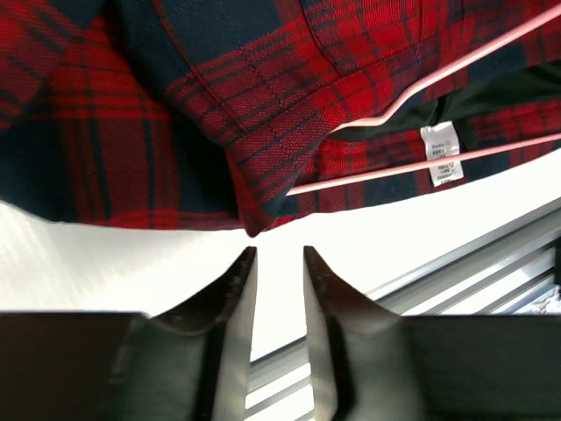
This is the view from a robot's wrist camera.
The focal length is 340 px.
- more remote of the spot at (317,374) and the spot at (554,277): The spot at (554,277).
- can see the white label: Y.
